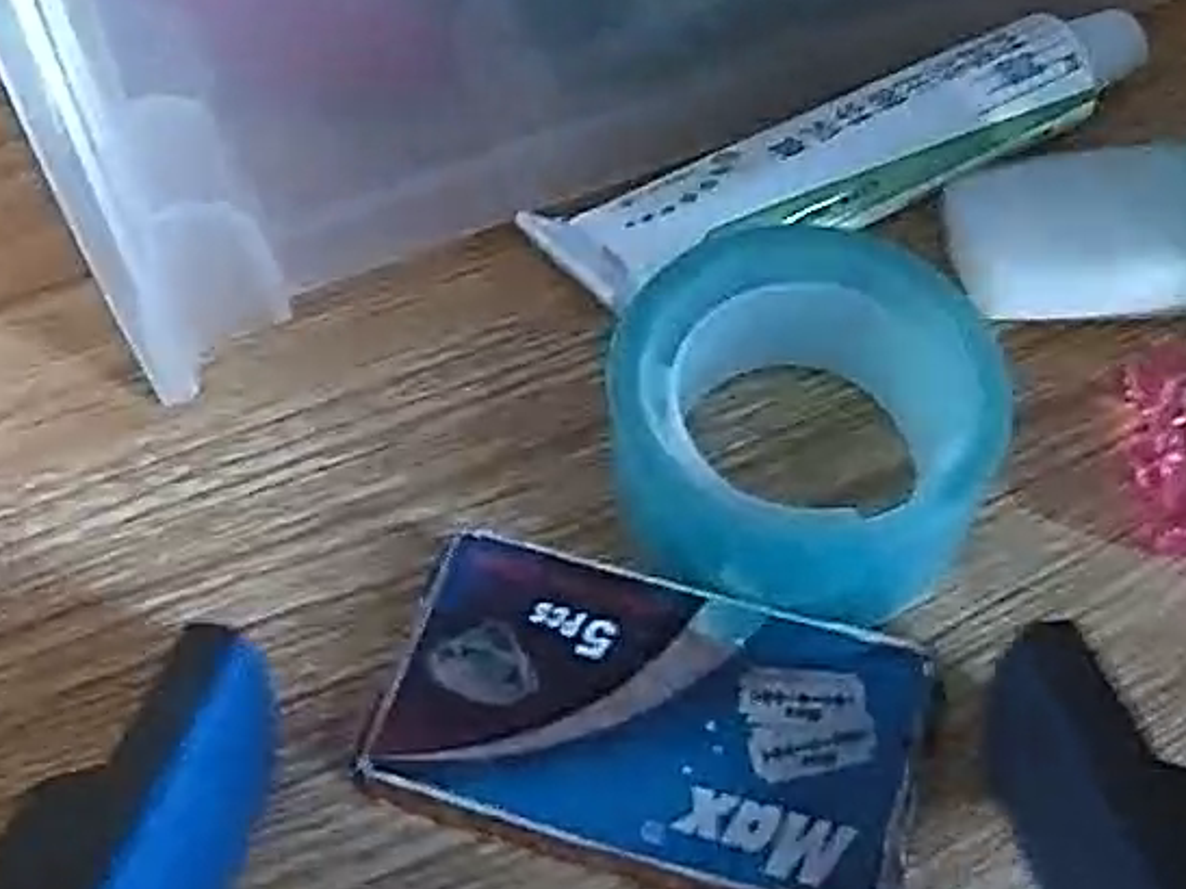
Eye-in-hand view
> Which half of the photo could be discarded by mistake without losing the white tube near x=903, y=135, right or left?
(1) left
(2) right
(1) left
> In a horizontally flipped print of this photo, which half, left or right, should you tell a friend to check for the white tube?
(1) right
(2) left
(2) left
